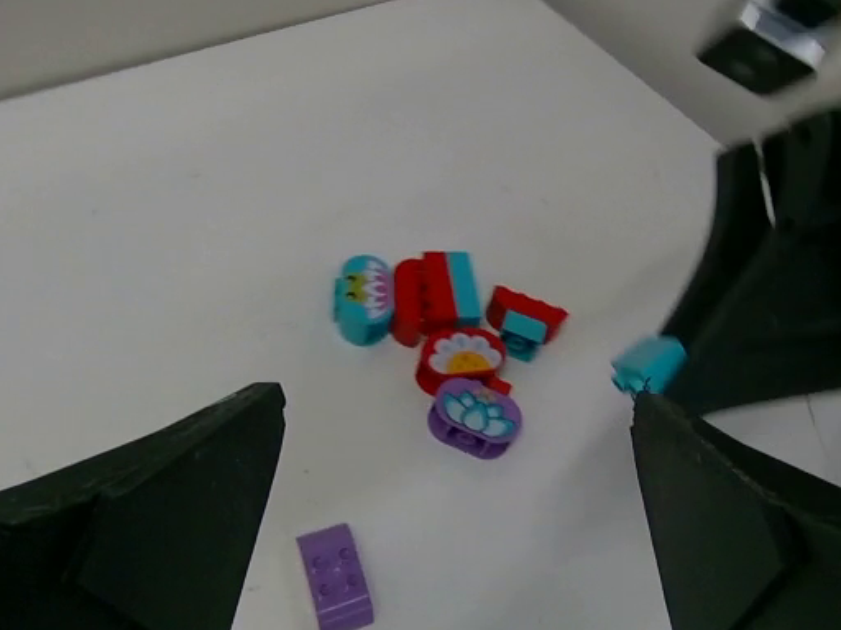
Query: After going 2 centimetres forward, am I still short of the purple brick near 339,589?
Result: Yes
Query: On which side, left or right, of the fingers is the purple brick near 339,589?
Result: Left
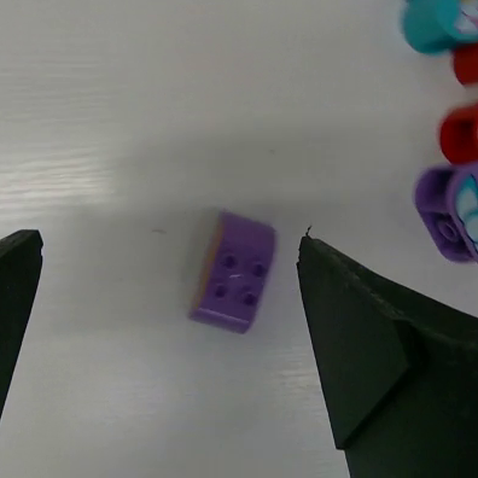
Query: After going 10 centimetres forward, am I still short of the purple brick near 240,254?
Result: No
Query: On which side, left or right, of the fingers is the purple brick near 240,254?
Result: Right
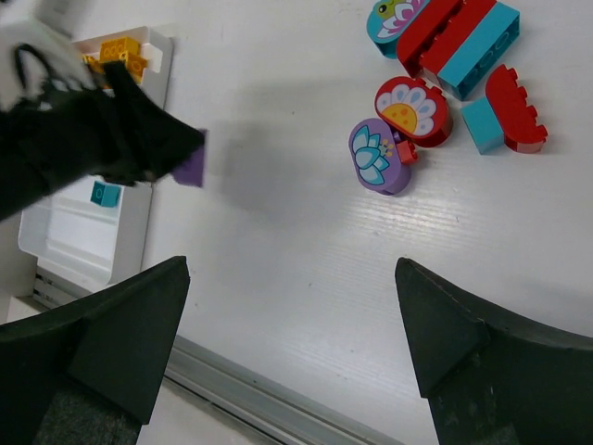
Query: After going 40 centimetres forward, am I still short of the teal brick near 493,36?
Result: No
Query: On which side, left or right, of the fingers is the teal brick near 493,36?
Result: Right
